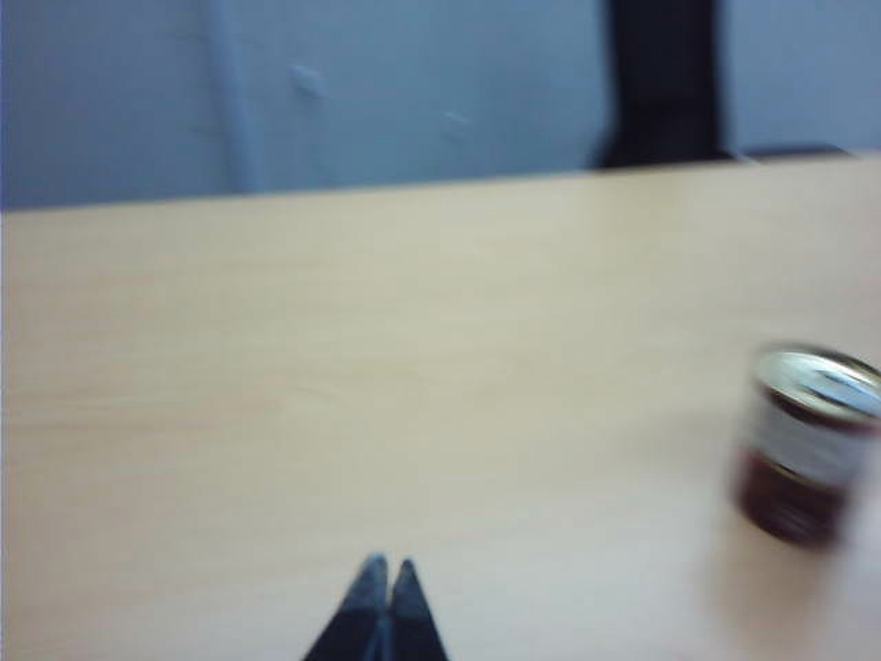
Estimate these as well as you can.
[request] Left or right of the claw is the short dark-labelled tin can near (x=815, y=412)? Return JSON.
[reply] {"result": "right"}
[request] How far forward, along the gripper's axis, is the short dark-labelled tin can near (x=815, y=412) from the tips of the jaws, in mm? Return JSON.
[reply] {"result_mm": 148}
